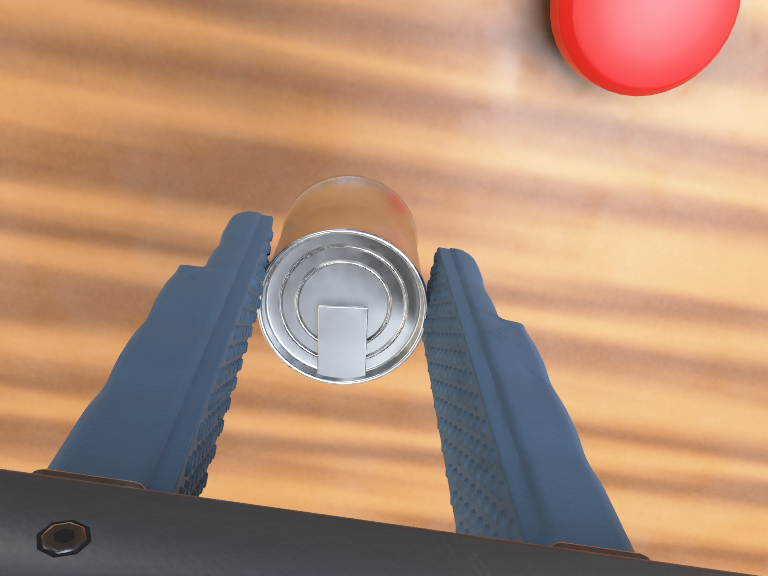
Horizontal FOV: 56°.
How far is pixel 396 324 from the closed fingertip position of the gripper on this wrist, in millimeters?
21

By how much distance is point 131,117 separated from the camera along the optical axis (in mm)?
353

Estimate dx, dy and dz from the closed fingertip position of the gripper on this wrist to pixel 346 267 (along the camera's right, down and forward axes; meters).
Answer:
(0.000, -0.001, -0.007)

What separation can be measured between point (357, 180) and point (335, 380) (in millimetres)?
71

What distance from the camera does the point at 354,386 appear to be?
0.41 m

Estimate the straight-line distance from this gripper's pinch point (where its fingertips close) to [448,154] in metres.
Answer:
0.17

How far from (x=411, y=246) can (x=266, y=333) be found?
0.05 metres

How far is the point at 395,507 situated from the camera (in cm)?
44.4

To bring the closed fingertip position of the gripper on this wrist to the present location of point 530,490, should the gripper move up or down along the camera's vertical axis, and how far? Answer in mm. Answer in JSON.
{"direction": "down", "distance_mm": 35}

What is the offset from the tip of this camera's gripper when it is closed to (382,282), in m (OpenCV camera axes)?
(0.010, 0.004, -0.006)

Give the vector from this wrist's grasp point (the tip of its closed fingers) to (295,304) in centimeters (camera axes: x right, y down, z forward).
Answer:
(-1.5, 1.0, -0.4)

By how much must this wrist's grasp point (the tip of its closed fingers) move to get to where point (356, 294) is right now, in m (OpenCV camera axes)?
(0.002, 0.007, -0.004)

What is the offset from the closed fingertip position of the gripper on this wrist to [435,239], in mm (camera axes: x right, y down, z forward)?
(37, -20, 170)

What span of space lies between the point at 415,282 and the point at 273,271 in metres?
0.04

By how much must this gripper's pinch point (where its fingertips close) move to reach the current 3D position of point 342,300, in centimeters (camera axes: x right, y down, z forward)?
(-0.2, 0.9, -0.4)

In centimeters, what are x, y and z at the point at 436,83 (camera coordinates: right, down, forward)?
(2.5, -9.8, 34.8)

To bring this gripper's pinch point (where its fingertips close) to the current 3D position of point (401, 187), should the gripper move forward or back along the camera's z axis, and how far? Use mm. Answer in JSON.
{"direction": "forward", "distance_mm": 159}

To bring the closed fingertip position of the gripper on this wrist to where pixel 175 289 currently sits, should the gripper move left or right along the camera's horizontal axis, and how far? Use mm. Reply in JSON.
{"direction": "left", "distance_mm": 31}

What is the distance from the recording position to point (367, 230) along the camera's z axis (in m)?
0.19

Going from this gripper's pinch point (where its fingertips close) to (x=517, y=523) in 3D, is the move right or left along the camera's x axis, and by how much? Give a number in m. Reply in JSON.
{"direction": "right", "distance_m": 0.029}
